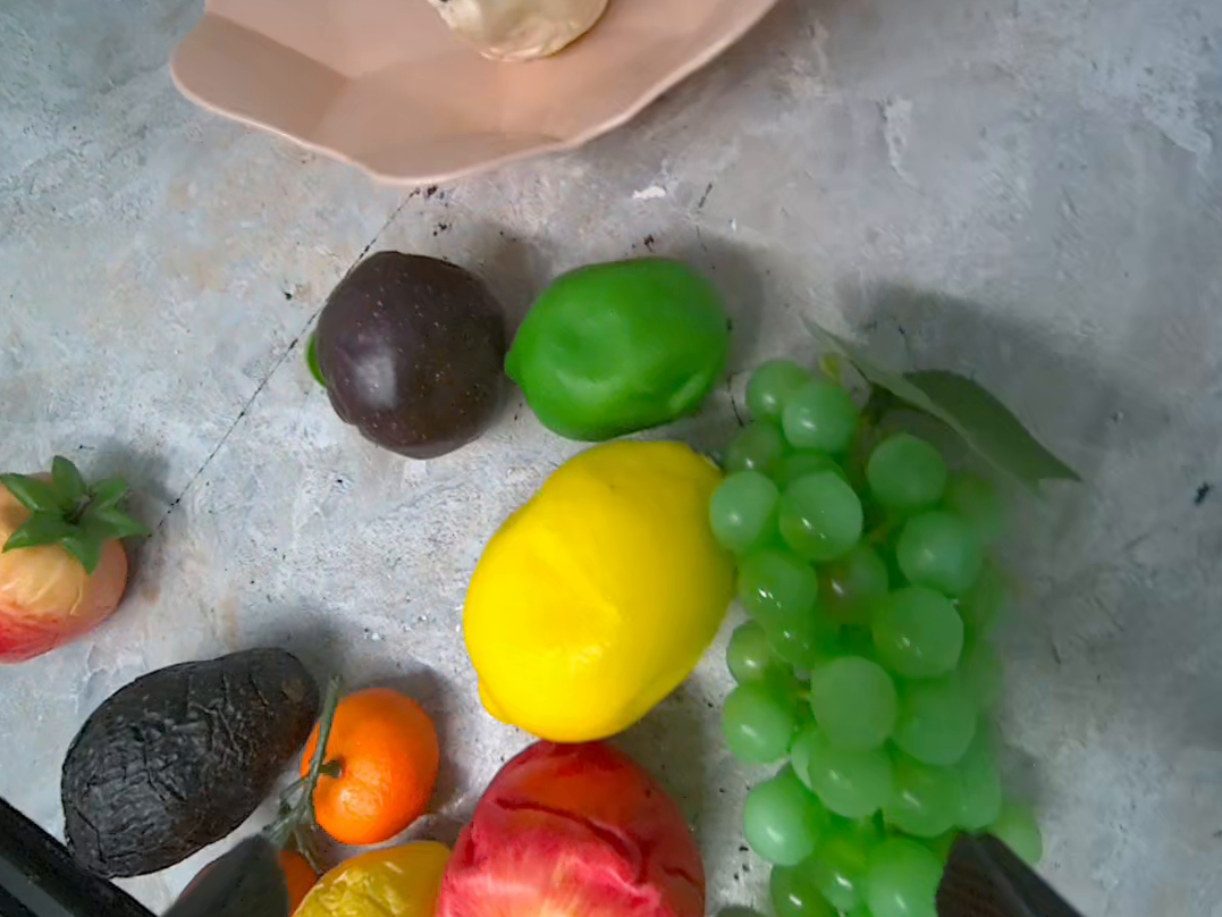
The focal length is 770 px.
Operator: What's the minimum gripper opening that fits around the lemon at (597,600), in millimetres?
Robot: 59mm.
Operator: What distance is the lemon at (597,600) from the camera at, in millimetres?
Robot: 185mm.
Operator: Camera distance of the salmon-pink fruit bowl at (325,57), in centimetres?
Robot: 27.6cm.
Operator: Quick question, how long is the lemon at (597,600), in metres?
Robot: 0.085m.
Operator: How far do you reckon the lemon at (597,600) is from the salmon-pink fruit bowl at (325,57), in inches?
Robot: 8.4in.
